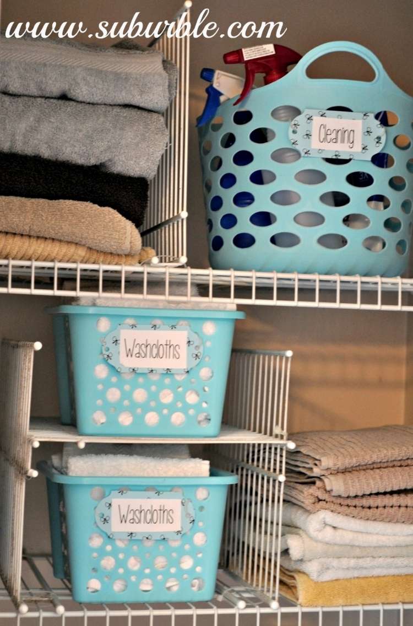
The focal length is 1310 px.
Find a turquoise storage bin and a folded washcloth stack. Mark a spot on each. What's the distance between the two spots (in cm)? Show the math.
Turquoise storage bin: at (139, 551), depth ≈ 154.8 cm
Folded washcloth stack: at (129, 460), depth ≈ 156.3 cm
Difference in the image plane ≈ 10.6 cm
Depth difference = 156.3 - 154.8 = 1.5 cm
Distance = √(difference in the image plane² + depth difference²) = √(10.6² + 1.5²) = 10.7 cm
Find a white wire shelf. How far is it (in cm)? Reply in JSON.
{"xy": [72, 434], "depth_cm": 156.1}
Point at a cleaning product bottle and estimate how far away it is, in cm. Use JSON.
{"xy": [262, 63], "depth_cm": 161.8}
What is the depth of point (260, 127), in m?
1.593
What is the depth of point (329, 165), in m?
1.587
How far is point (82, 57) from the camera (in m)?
1.531
